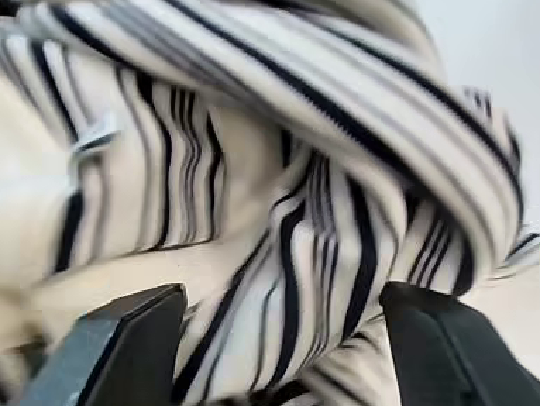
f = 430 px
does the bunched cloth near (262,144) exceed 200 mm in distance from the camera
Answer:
no
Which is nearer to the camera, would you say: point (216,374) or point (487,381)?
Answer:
point (487,381)
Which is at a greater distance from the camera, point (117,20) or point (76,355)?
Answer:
point (117,20)
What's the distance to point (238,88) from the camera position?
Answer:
about 119 mm
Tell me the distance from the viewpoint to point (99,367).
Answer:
about 62 mm
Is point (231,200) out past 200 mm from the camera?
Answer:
no
